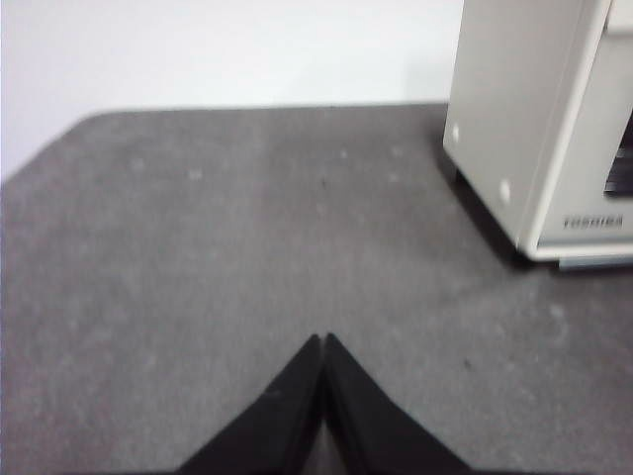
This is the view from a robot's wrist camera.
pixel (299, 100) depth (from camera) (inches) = 27.5
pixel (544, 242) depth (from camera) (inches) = 12.2
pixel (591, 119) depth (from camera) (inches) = 10.3
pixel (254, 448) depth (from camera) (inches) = 2.8
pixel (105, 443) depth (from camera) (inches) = 9.0
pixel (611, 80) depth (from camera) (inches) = 9.8
